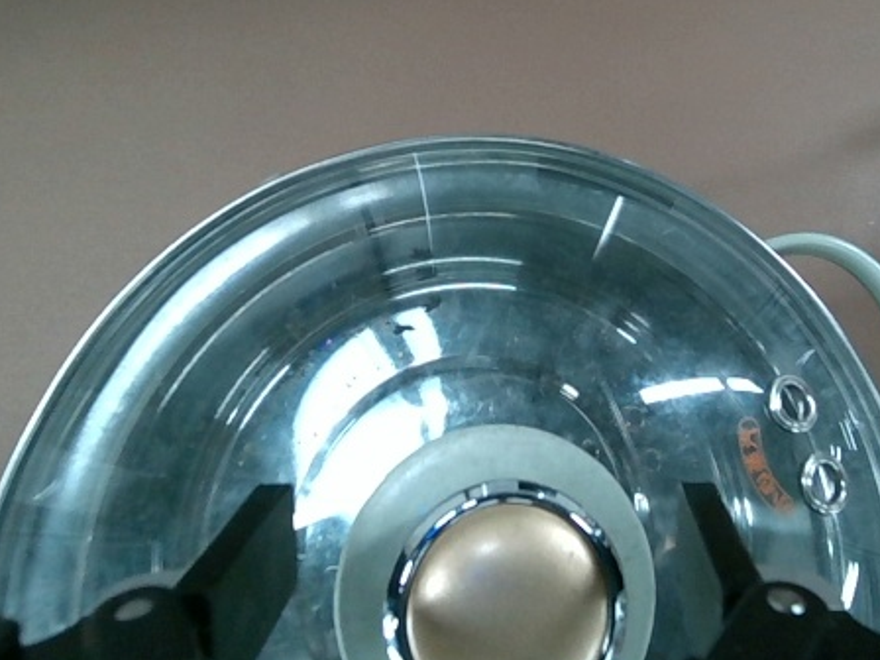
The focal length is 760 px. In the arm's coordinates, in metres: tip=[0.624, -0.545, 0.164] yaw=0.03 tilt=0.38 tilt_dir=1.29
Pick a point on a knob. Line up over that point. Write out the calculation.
Knob: pixel (511, 605)
Going straight down, the gripper lands at: (486, 508)
Offset right in the image ≈ 0.004 m
Offset up in the image ≈ -0.015 m
Image right, in the arm's axes = (cos(yaw), sin(yaw)) = (cos(0.03), sin(0.03)) = (1.000, 0.030)
Image up, in the arm's axes = (-sin(yaw), cos(yaw)) = (-0.030, 1.000)
Move = offset right × image right + offset up × image up = 0.004 × (1.000, 0.030) + (-0.015) × (-0.030, 1.000) = (0.004, -0.015) m
Goal = tip + move = (0.624, -0.545) + (0.004, -0.015) = (0.628, -0.560) m
Length of the move = √(0.004² + (-0.015)²) = 0.016 m
Lined up already (within 0.02 m)? 0.016 < 0.02, so yes
